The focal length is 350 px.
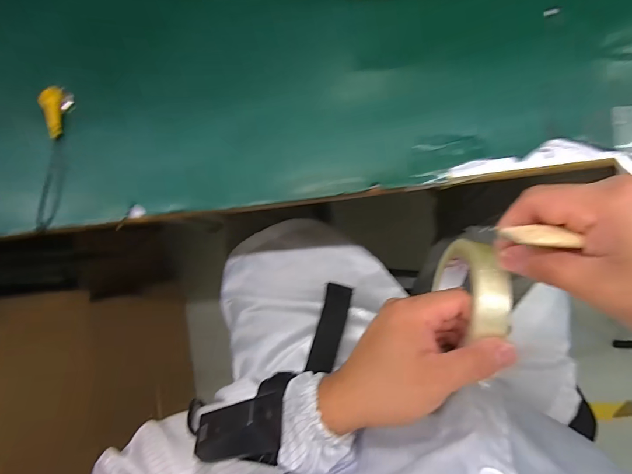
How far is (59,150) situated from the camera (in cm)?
30.9

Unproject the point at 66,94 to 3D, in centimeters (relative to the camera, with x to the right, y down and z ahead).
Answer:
(-21.9, -12.5, 31.1)

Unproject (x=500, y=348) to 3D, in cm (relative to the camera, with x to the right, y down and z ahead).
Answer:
(12.2, 7.4, 23.4)

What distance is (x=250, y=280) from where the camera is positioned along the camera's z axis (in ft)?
1.552

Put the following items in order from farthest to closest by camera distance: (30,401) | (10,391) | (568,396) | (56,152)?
1. (30,401)
2. (10,391)
3. (568,396)
4. (56,152)

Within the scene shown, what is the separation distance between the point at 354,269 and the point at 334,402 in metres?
0.233

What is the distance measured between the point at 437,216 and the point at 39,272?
3.574 ft

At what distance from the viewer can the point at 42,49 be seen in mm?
315

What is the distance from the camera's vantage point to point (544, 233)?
0.197 metres

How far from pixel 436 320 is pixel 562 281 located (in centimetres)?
8.0

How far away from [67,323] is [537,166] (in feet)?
3.560

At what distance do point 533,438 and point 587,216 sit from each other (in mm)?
196

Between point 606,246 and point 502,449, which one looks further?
point 502,449

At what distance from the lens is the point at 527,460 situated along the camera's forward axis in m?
0.257

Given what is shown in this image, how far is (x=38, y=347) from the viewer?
0.814 m

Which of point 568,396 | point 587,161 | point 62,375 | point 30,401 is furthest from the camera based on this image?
point 62,375

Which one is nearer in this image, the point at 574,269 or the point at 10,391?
the point at 574,269

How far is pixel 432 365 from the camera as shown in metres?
0.233

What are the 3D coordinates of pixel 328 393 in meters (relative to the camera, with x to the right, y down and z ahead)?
(0.009, 0.113, 0.257)

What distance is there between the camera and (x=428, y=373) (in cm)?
23.3

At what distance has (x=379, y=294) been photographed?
0.454 m

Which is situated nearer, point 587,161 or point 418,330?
point 418,330

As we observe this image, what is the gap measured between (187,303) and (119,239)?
13.41 inches
